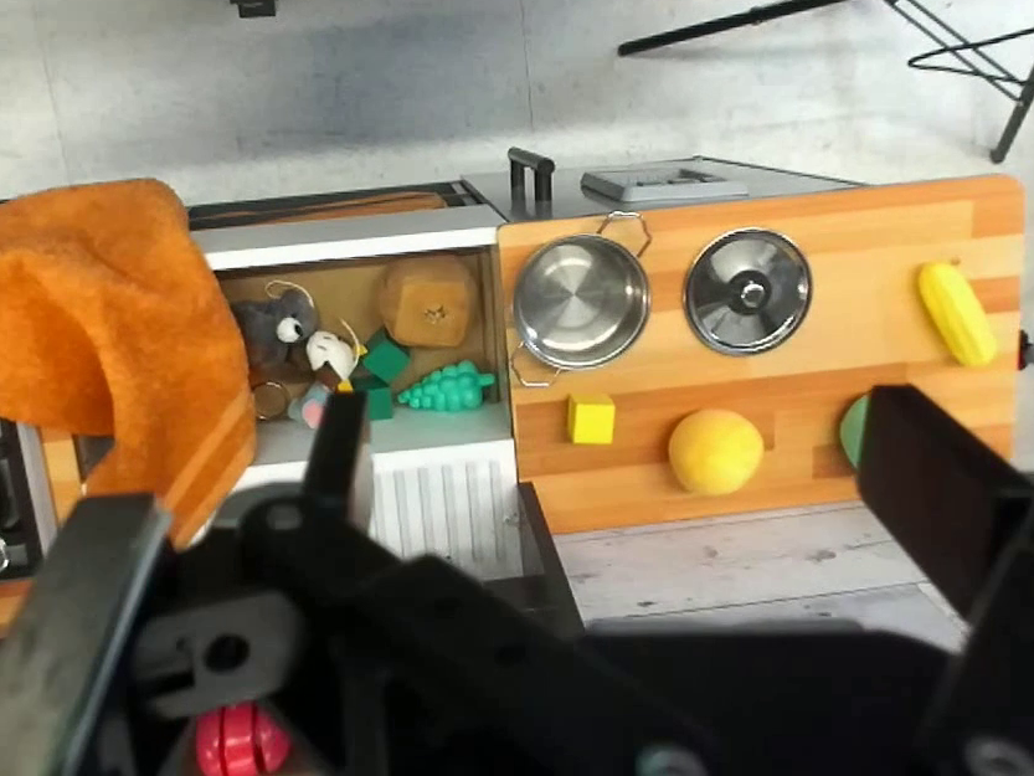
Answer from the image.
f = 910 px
1. Can I get the width of the pot lid at (747, 283)?
About 93 mm.
